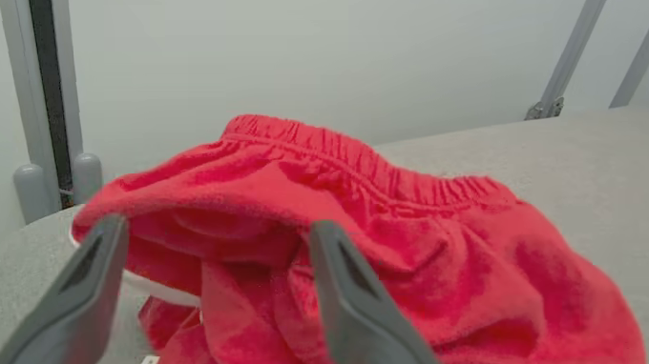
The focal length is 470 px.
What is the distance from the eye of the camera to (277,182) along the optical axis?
0.549 feet

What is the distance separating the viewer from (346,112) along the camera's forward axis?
0.89 m

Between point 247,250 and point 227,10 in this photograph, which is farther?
point 227,10

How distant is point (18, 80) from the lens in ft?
1.71

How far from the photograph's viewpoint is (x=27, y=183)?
584mm

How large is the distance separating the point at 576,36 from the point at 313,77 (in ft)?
2.23

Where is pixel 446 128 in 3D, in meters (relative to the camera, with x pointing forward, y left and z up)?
(1.090, -0.254, 0.115)

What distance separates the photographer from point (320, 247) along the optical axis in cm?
10.0

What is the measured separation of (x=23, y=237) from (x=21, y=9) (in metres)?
0.31

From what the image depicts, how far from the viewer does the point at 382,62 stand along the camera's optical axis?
2.857 feet

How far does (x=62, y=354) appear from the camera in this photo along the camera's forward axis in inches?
2.57

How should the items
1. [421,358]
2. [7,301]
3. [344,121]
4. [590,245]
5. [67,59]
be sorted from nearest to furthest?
1. [421,358]
2. [7,301]
3. [590,245]
4. [67,59]
5. [344,121]

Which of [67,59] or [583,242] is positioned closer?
[583,242]

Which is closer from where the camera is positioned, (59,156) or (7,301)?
(7,301)

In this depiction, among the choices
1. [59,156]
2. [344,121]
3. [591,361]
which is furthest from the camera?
[344,121]

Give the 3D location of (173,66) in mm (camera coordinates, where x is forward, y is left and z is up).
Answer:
(641, 212, 165)

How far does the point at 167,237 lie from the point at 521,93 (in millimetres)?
1138

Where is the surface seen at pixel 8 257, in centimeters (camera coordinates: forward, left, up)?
(31.3, 23.9, -5.7)

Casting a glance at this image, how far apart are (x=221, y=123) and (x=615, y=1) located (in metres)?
0.90

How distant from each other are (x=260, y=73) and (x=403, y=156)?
1.018 ft

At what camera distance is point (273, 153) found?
7.11 inches

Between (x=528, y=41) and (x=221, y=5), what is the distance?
70.7cm

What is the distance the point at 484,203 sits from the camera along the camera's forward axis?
19.7 centimetres
